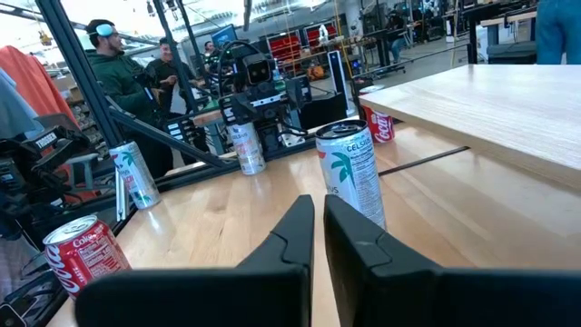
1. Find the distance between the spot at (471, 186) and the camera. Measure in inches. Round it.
Approximately 16 in.
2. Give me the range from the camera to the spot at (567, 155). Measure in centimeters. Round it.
Approximately 17 cm.
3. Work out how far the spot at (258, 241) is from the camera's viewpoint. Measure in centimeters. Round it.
Approximately 44 cm.
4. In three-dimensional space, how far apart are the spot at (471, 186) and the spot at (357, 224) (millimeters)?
Approximately 414 mm.
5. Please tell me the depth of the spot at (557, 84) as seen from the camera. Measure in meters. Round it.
Approximately 0.28 m.
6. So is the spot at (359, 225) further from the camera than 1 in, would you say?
Yes.
